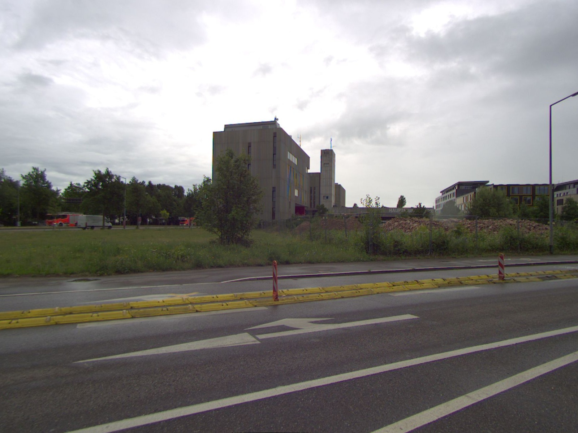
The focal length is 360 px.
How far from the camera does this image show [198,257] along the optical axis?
11471 mm

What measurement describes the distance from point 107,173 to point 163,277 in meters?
59.6

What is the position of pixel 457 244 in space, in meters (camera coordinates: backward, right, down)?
(-18.49, 8.55, 1.38)

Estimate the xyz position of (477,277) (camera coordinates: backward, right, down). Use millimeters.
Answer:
(-10699, 5528, 1721)

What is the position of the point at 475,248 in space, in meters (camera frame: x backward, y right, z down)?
(-19.06, 9.74, 1.62)

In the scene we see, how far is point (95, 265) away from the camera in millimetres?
10048

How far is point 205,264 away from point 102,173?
59.7 m

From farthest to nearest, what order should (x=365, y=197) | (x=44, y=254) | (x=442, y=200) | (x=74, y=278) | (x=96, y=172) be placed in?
(x=442, y=200), (x=96, y=172), (x=365, y=197), (x=44, y=254), (x=74, y=278)

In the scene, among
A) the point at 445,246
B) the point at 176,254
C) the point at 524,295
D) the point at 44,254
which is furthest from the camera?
the point at 445,246

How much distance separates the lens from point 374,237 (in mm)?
15952

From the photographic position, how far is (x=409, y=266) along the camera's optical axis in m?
12.7

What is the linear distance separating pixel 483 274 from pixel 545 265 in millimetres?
6204

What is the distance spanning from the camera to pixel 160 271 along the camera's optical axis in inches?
400

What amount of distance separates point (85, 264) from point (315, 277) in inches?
266

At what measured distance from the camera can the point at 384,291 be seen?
318 inches

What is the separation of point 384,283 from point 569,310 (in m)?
3.63

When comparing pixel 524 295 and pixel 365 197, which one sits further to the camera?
pixel 365 197

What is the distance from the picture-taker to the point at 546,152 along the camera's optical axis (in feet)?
69.9

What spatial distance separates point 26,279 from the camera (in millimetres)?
8439

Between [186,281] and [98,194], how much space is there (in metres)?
58.2

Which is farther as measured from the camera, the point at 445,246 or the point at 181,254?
the point at 445,246

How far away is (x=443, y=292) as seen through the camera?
26.6 ft

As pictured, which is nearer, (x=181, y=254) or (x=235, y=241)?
(x=181, y=254)
